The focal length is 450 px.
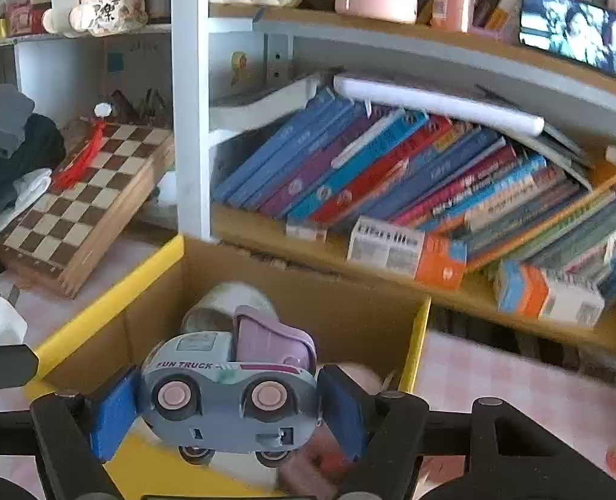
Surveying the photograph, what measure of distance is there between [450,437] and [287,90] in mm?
478

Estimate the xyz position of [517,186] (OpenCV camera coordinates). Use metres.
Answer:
(0.257, -0.077, 0.501)

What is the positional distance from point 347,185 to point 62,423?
52.8 centimetres

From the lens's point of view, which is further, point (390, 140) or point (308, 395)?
point (390, 140)

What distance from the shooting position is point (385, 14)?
1.286ft

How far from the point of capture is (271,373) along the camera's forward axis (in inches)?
4.88

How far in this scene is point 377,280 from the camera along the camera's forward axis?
1.772 ft

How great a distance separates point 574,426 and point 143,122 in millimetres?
688

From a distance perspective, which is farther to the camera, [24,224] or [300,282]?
[24,224]

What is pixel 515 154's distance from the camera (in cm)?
48.3

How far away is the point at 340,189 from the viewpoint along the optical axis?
58.1cm

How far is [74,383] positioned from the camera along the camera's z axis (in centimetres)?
29.3

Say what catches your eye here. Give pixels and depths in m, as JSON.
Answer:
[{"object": "chessboard", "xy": [86, 204], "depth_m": 0.516}, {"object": "toy truck", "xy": [231, 396], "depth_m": 0.120}, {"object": "pink checked tablecloth", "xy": [513, 378], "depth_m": 0.457}]

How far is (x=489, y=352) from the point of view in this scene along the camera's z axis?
49.2 centimetres

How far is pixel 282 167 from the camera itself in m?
0.598

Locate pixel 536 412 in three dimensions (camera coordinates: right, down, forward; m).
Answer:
(0.251, 0.166, 0.412)

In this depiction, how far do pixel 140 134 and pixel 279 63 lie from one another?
0.275 m

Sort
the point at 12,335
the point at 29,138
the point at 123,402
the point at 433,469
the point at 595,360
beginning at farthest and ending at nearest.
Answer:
the point at 29,138, the point at 595,360, the point at 433,469, the point at 12,335, the point at 123,402
